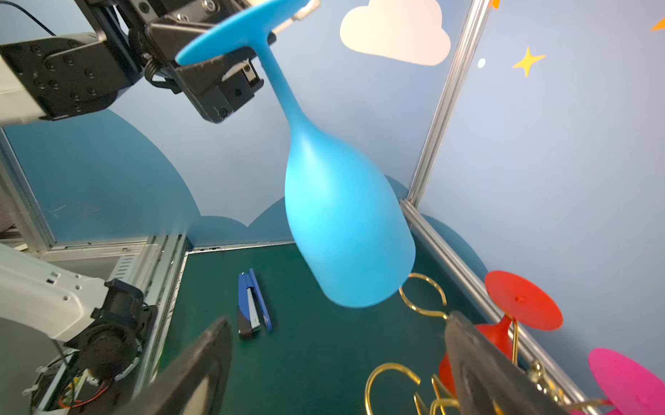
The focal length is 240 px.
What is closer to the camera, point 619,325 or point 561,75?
point 619,325

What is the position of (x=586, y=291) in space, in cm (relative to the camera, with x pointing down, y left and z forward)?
(14.0, -45.6, 44.6)

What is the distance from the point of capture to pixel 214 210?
0.694 meters

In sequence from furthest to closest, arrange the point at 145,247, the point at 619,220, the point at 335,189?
the point at 145,247, the point at 619,220, the point at 335,189

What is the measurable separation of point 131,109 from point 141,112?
0.018m

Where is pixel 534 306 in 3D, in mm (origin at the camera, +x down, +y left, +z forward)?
(103, -226, 279)

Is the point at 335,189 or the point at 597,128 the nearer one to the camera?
the point at 335,189

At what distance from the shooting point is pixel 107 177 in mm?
573

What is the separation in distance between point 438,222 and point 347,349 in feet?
1.523

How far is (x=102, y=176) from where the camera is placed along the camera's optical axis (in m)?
0.569

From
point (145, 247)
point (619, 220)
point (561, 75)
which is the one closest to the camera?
point (619, 220)

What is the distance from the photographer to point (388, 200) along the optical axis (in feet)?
0.533

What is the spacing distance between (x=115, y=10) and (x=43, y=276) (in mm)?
342

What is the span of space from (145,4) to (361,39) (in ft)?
1.667

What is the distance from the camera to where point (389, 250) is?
0.527 ft

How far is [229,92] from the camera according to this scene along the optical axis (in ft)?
0.627

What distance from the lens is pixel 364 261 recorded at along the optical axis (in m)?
0.156

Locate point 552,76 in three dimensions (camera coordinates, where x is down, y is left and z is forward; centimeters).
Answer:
(-24.3, -43.7, 46.2)

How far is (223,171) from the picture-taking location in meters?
0.639

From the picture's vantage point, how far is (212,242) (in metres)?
0.751

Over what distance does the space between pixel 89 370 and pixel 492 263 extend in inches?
31.78

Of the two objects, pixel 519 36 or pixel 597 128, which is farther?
pixel 519 36

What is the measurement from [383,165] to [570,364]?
0.577 m
